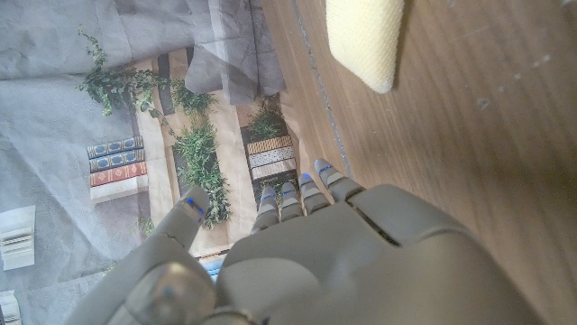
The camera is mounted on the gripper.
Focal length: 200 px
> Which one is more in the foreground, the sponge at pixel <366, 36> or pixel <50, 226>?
The sponge at pixel <366, 36>
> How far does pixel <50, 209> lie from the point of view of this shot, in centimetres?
50.3 cm
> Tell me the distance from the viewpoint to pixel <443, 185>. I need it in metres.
0.128 m
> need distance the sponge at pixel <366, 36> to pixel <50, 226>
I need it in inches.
29.8 in
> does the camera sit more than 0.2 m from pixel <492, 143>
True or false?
False
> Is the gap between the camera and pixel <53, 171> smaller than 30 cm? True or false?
False
